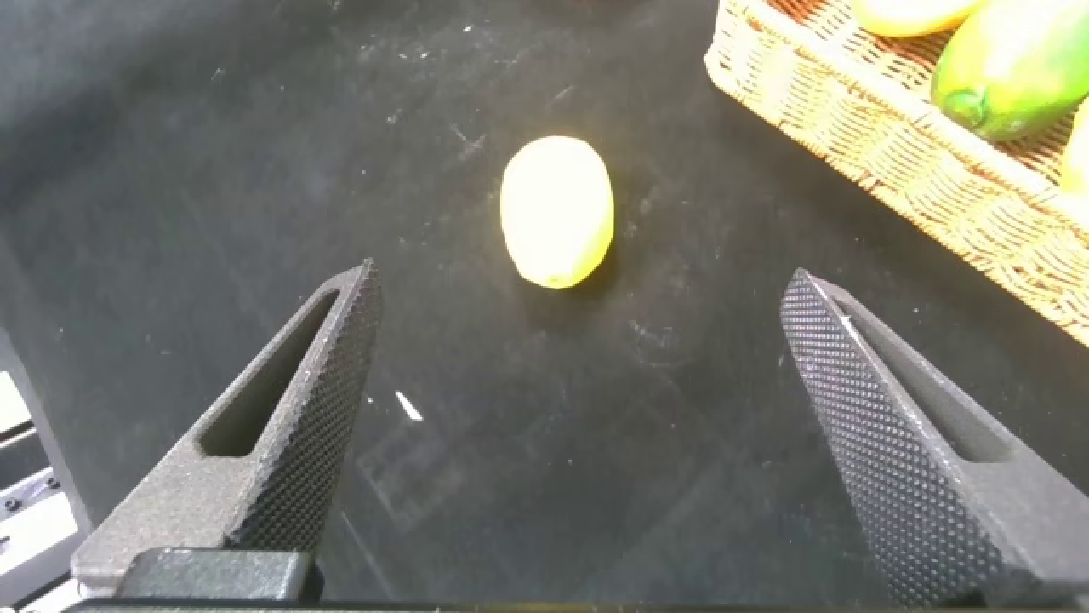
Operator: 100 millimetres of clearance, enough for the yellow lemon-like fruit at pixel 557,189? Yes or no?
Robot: Yes.
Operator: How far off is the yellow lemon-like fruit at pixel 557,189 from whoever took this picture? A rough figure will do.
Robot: 28 centimetres.
